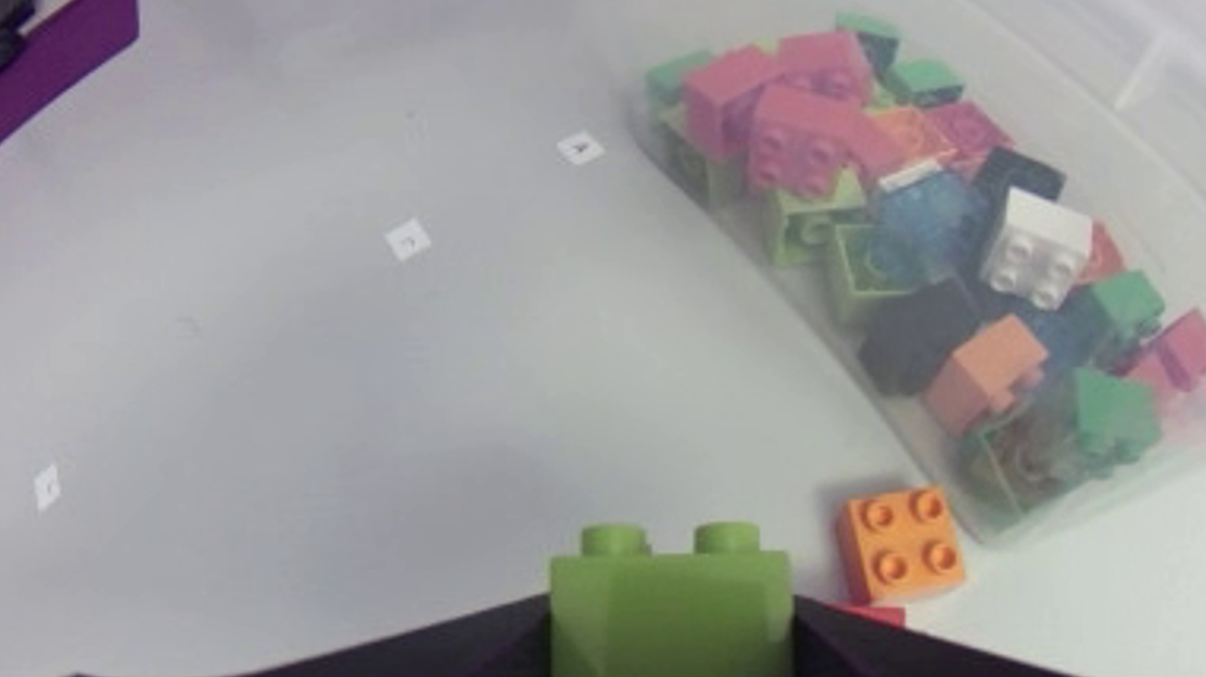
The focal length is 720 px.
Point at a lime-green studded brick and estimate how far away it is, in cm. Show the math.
Position in the image: (669, 605)
Edge pixels: (549, 610), (792, 610)
Apparent span = 792 − 549 = 243 px
True span ≈ 3.2 cm
Distance from the camera = focal length × true span / apparent span = 720 × 3.2 / 243 = 9.5 cm
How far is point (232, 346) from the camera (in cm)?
25.1
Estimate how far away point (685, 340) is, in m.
0.253
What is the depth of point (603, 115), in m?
0.307
